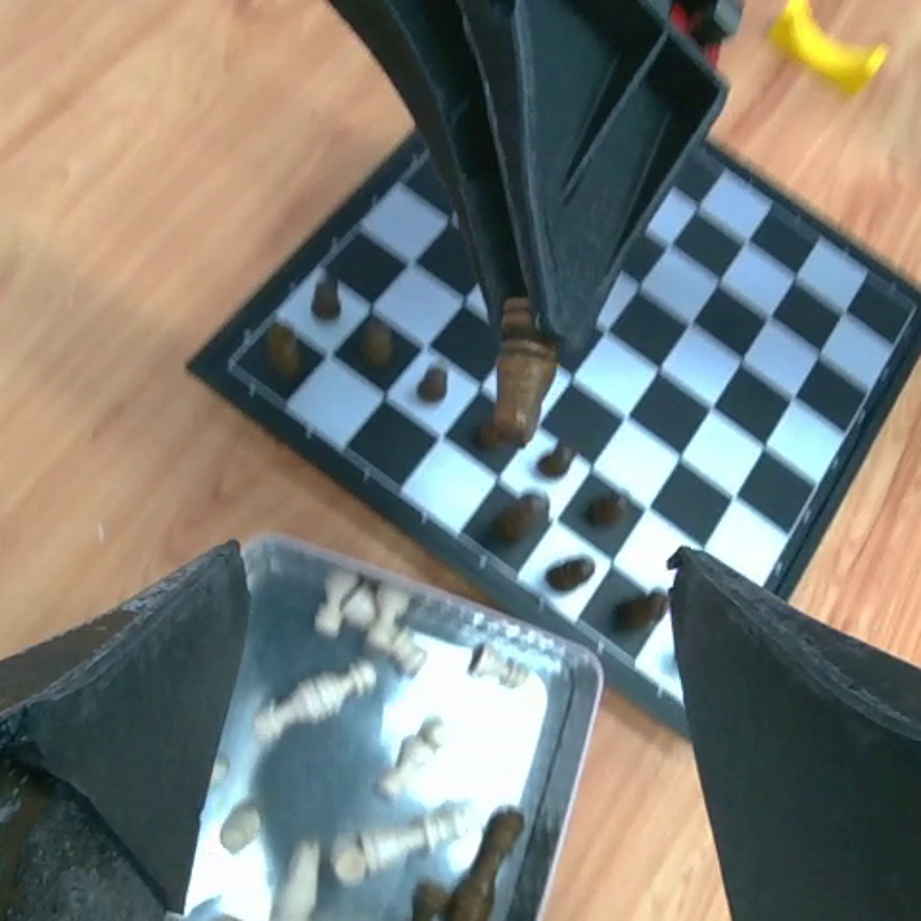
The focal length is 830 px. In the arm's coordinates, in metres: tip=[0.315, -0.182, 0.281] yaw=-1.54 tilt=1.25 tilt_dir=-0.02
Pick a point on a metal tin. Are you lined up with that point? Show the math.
Metal tin: at (505, 762)
Spot straight below the gripper: (385, 695)
Gap right in the image ≈ 0.059 m
Gap up in the image ≈ -0.030 m
Image right, in the arm's axes = (cos(yaw), sin(yaw)) = (cos(-1.54), sin(-1.54)) = (0.031, -1.000)
Image up, in the arm's axes = (-sin(yaw), cos(yaw)) = (1.000, 0.031)
Move = gap right · image right + gap up · image up = 0.059 · (0.031, -1.000) + (-0.030) · (1.000, 0.031) = (-0.028, -0.060) m
Target = tip + move = (0.315, -0.182) + (-0.028, -0.060) = (0.287, -0.242) m
Length of the move = √((-0.028)² + (-0.060)²) = 0.066 m
Lined up (within 0.02 m)? 0.066 ≥ 0.02, so no
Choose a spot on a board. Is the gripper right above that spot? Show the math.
Board: at (720, 398)
Spot straight below the gripper: (385, 695)
Gap right in the image ≈ 0.178 m
Gap up in the image ≈ 0.161 m
Image right, in the arm's axes = (cos(yaw), sin(yaw)) = (cos(-1.54), sin(-1.54)) = (0.031, -1.000)
Image up, in the arm's axes = (-sin(yaw), cos(yaw)) = (1.000, 0.031)
Move = gap right · image right + gap up · image up = 0.178 · (0.031, -1.000) + 0.161 · (1.000, 0.031) = (0.167, -0.173) m
Target = tip + move = (0.315, -0.182) + (0.167, -0.173) = (0.482, -0.355) m
Length of the move = √(0.167² + (-0.173)²) = 0.240 m
Lined up (within 0.02 m)? 0.240 ≥ 0.02, so no
